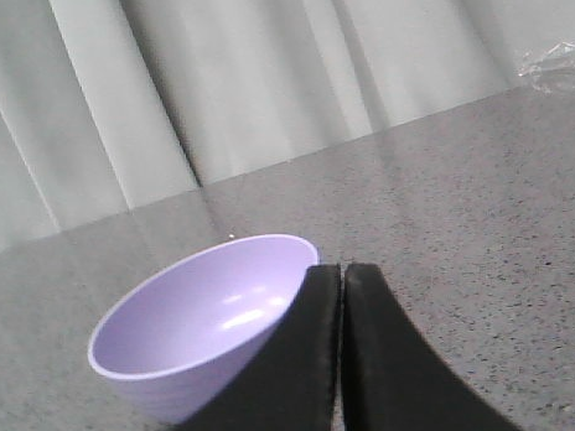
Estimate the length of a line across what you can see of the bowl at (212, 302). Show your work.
Real span ≈ 13.0 cm
Edges: (120, 395), (281, 234)
Span in pixels = √((281 - 120)² + (395 - 234)²) = 228 px
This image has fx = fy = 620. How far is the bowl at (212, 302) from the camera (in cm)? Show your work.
Depth = focal length · real span / span in pixels = 620 · 13.0 / 228 = 35.4 cm
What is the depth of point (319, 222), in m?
0.554
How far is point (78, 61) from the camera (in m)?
0.739
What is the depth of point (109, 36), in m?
0.728
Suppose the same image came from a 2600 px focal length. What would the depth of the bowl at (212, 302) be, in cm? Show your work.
Depth = focal length · real span / span in pixels = 2600 · 13.0 / 228 = 148.2 cm
